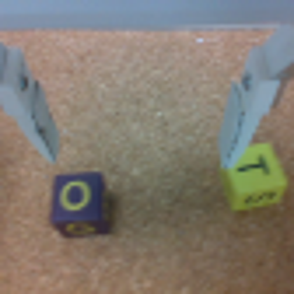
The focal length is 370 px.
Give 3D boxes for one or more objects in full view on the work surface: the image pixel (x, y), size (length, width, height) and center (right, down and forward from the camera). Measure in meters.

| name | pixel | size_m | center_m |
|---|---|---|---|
| purple letter block | [78, 201] | [0.037, 0.034, 0.035] | [-0.046, 0.043, 0.265] |

